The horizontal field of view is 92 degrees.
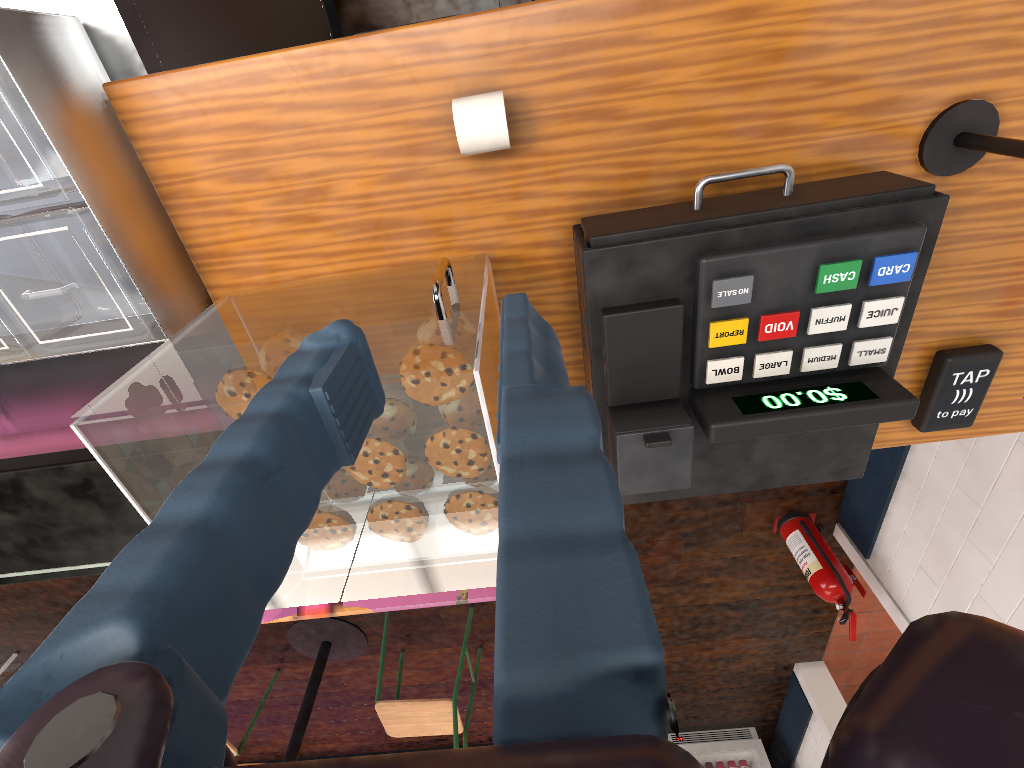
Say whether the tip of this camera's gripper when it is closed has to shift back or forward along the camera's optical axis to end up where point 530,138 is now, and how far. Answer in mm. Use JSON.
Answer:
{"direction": "forward", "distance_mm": 378}

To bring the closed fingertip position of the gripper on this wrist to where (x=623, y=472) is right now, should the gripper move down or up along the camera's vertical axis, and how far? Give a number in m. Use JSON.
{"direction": "down", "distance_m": 0.127}

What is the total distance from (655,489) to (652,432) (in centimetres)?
9.3

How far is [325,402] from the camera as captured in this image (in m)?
0.150

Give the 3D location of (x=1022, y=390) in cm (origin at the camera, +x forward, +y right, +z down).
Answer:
(76.6, 79.2, 1.0)

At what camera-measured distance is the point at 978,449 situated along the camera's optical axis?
148.0 centimetres

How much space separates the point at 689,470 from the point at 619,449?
9.6cm

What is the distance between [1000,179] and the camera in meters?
0.599

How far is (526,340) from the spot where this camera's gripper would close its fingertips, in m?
0.047

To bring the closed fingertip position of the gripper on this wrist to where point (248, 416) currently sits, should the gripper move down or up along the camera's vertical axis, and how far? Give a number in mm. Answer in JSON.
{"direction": "down", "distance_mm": 27}

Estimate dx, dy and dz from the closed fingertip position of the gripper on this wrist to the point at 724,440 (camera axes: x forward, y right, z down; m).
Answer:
(0.378, 0.248, 0.083)

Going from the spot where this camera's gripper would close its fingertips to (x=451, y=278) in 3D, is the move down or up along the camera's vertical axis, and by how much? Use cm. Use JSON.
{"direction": "up", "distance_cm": 10.0}

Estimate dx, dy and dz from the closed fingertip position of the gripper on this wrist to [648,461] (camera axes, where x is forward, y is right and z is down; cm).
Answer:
(40.5, 16.8, 11.2)

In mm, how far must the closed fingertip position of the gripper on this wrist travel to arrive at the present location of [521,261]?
479

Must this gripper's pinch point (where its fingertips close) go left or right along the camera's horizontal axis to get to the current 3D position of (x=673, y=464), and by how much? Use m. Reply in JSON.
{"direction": "right", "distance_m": 0.199}

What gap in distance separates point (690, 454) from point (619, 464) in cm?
8.5

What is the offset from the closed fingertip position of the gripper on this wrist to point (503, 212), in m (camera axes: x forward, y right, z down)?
(0.423, -0.008, -0.196)

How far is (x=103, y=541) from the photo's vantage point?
774 mm

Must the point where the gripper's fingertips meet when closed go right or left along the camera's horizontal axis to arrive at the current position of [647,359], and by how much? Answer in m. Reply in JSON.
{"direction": "right", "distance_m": 0.162}

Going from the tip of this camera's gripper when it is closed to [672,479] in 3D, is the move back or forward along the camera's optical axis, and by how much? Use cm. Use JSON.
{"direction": "forward", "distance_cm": 42.1}
